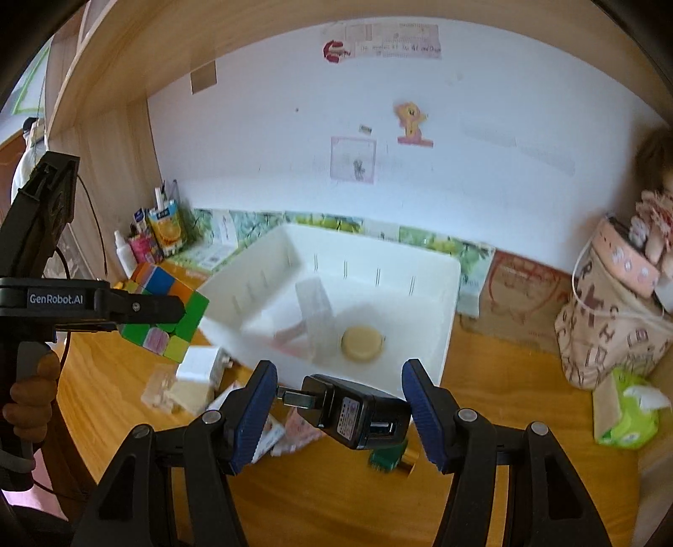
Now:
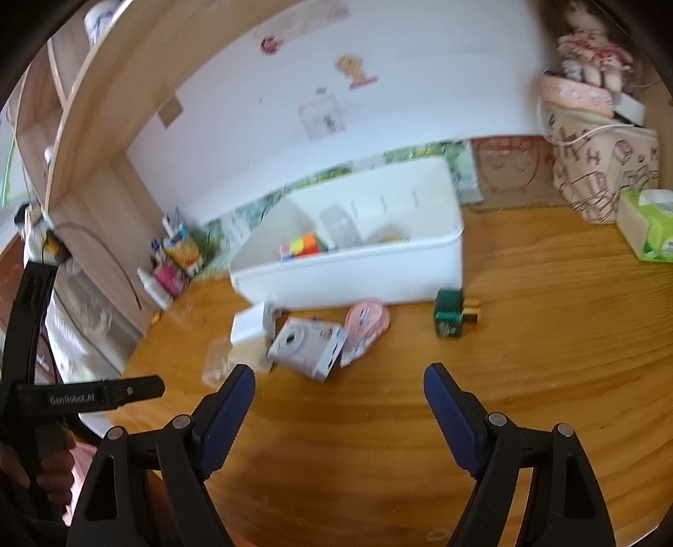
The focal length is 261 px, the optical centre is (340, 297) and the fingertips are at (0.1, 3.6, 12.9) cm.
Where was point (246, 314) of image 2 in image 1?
[199, 350]
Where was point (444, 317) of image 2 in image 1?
[380, 460]
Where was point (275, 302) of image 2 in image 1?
[229, 353]
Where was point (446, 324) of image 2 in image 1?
[378, 465]
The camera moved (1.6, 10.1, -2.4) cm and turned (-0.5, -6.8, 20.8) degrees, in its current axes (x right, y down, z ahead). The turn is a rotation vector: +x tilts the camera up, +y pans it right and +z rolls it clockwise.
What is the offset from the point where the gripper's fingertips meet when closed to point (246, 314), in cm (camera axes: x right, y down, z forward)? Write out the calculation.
Match in image 1: (199, 350)
Lens distortion: too large to triangulate
Depth by eye: about 34.1 cm
Right of the camera: about -13.0 cm
Down from the camera: about 2.3 cm
From the fingertips = (right, down, depth) - fingertips = (-13.0, 2.3, 34.1) - (0.1, 3.6, 12.9) = (-13.1, -1.3, 21.2) cm
Would the fingertips close on that exact spot? no
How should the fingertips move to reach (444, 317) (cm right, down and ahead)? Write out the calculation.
Match in image 1: (380, 460)
Lens distortion: too large to triangulate
Depth by eye: about 21.2 cm
Right of the camera: about 9.0 cm
Down from the camera: about 1.7 cm
From the fingertips = (right, down, depth) - fingertips = (9.0, 1.7, 21.2) - (0.1, 3.6, 12.9) = (8.9, -1.9, 8.3) cm
Would the fingertips close on that exact spot? no
